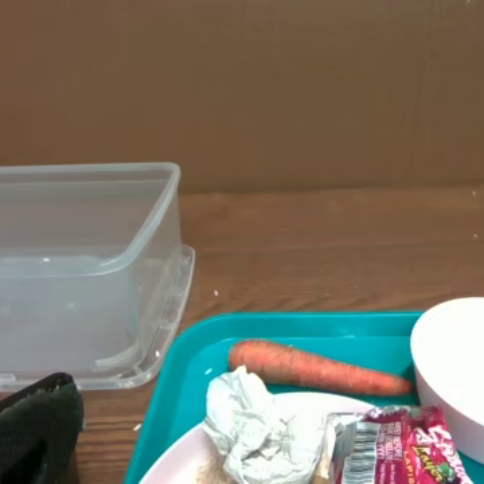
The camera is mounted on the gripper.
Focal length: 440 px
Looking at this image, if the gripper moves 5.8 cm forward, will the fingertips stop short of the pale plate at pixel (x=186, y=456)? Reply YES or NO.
YES

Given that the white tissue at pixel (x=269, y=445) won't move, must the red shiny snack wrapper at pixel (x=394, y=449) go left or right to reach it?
left

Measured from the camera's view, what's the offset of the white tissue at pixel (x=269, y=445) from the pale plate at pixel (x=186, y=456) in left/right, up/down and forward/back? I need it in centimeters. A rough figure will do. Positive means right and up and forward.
5, 2, -2

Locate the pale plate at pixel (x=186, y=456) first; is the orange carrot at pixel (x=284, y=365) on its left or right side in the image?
right

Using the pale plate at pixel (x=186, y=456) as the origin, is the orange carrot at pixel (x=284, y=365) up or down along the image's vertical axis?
up

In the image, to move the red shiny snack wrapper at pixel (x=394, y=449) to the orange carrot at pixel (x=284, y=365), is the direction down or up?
up

